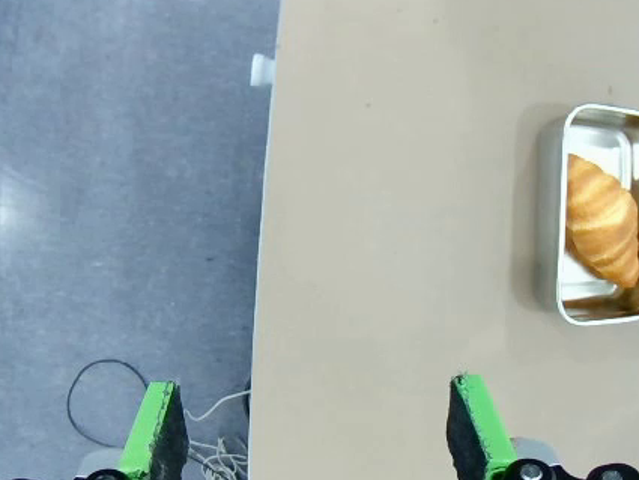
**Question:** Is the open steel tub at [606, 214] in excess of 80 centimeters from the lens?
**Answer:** Nope

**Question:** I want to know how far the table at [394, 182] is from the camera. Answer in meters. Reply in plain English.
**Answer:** From where the picture was taken, the table at [394, 182] is about 0.438 meters away.

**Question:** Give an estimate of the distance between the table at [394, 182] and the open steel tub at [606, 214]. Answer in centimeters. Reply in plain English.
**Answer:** The actual distance between the table at [394, 182] and the open steel tub at [606, 214] is close to 18.5 centimeters.

